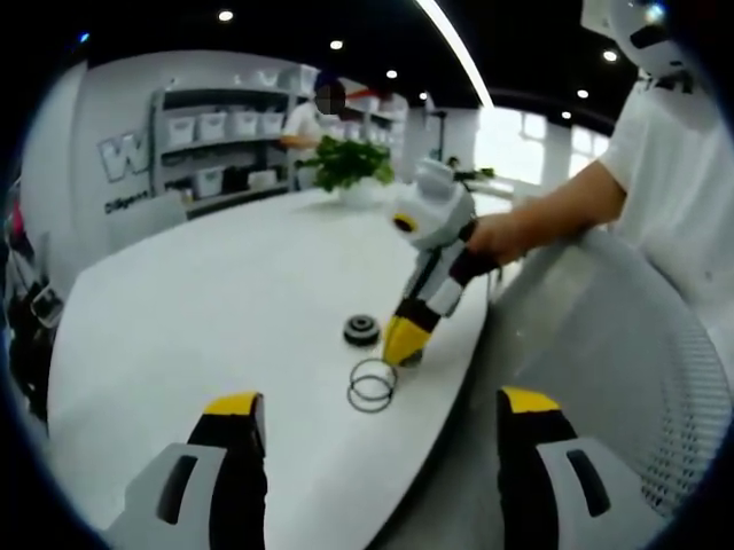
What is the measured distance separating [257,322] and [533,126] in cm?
547.4

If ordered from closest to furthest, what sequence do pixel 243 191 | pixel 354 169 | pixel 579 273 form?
pixel 579 273 → pixel 354 169 → pixel 243 191

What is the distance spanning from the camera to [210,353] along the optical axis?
0.797ft

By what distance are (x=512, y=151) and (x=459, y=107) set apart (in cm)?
148.7

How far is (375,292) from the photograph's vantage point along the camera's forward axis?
38.8 centimetres

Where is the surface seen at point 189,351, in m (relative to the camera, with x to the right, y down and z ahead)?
(-0.239, 0.088, 0.239)

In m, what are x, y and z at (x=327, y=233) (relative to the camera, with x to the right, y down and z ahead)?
(-0.133, -0.137, 0.658)

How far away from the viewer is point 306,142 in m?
1.417

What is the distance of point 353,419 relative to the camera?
193 millimetres

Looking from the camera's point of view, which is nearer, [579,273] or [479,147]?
[579,273]

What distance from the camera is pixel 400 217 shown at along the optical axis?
227mm

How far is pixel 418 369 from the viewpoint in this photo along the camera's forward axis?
25.0cm

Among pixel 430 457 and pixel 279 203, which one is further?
pixel 279 203

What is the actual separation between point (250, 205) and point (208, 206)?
1.620 meters

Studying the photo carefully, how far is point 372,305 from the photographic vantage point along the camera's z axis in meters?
0.357

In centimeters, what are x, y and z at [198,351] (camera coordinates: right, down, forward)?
(-22.4, 8.7, 24.2)

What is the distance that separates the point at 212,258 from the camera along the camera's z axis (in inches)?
19.53

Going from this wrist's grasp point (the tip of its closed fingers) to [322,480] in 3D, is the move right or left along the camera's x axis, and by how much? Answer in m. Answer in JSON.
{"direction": "left", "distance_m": 0.044}

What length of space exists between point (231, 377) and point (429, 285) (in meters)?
0.229

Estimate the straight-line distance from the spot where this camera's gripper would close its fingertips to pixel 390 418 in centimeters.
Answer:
10.4

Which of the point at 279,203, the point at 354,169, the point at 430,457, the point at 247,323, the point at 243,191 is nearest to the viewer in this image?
the point at 430,457

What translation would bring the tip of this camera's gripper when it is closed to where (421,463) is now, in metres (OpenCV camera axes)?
(0.034, 0.089, 0.041)

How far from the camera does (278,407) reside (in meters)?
0.196

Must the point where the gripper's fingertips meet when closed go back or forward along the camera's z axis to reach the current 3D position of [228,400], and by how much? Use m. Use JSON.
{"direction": "back", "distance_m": 0.030}

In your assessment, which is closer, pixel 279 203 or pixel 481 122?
pixel 279 203

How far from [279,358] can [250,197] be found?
9.409 feet

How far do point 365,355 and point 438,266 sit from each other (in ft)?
0.421
